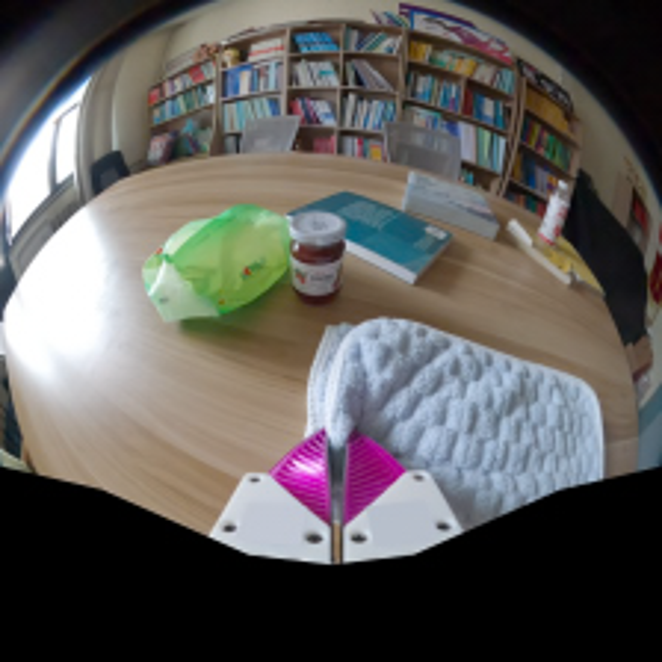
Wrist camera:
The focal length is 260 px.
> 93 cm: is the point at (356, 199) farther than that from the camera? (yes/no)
no
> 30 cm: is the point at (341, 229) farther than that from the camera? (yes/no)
no
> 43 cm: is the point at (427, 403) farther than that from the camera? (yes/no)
no
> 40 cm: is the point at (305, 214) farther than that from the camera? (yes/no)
no
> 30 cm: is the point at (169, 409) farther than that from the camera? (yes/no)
no
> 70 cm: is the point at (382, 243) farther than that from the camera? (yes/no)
no
